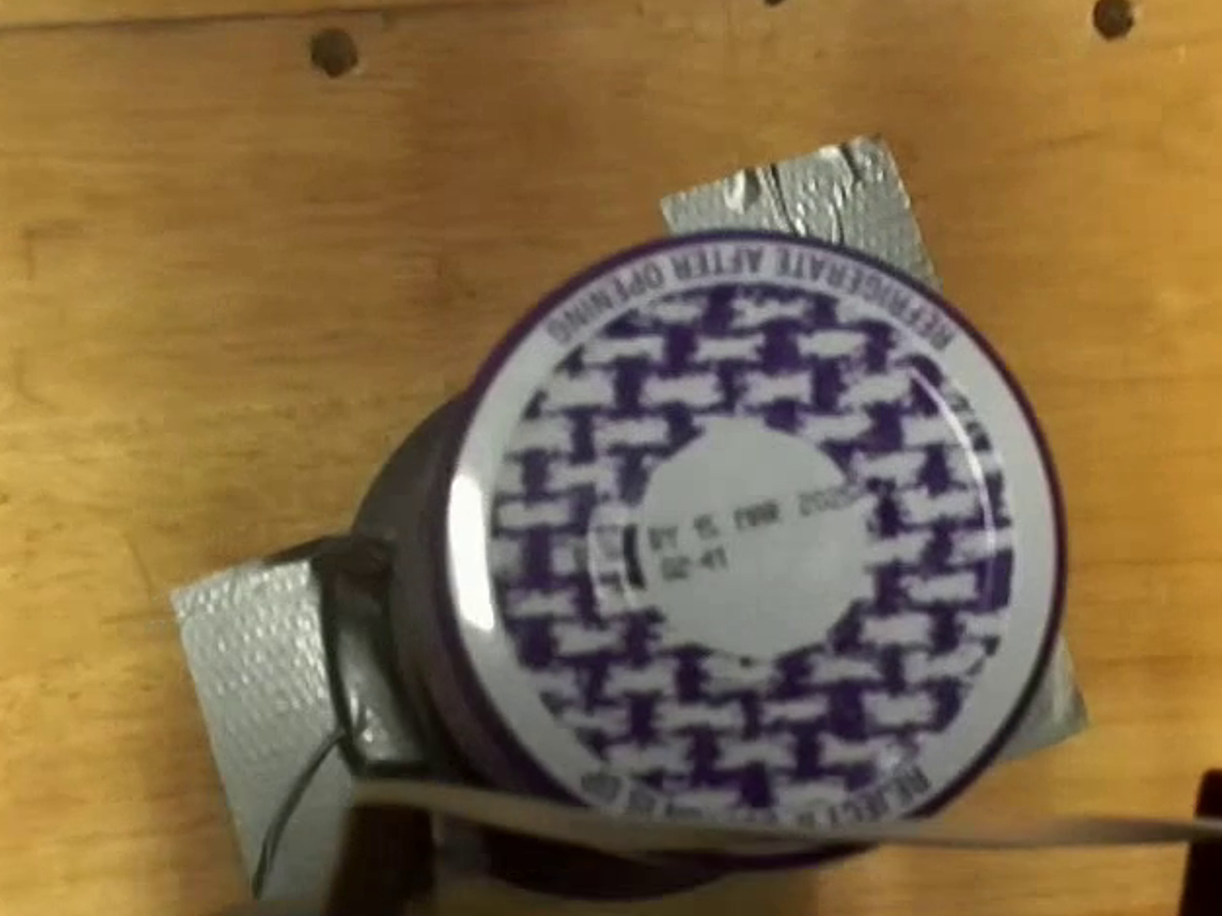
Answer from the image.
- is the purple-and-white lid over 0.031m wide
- Yes
